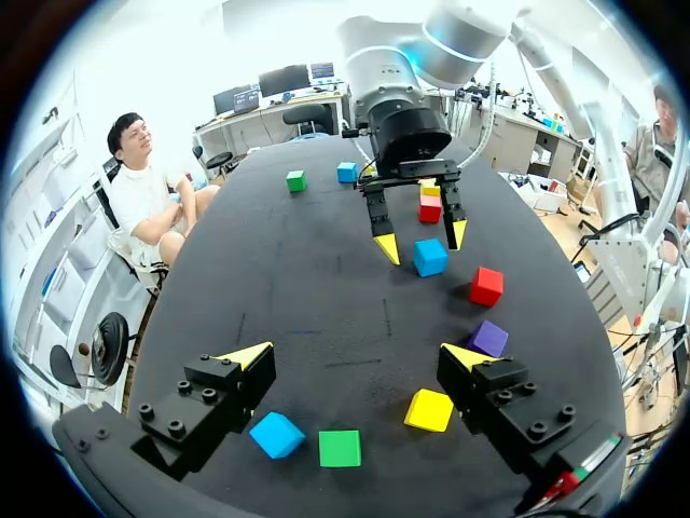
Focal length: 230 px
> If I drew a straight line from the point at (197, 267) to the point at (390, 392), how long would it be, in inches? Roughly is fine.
approx 13 inches
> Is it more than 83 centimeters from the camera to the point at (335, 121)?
Yes.
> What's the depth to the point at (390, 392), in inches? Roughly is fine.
Roughly 7 inches from the viewpoint.
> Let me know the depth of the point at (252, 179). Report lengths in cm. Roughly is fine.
Roughly 48 centimeters.
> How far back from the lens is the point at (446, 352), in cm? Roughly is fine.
Roughly 10 centimeters.
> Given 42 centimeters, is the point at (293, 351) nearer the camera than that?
Yes.
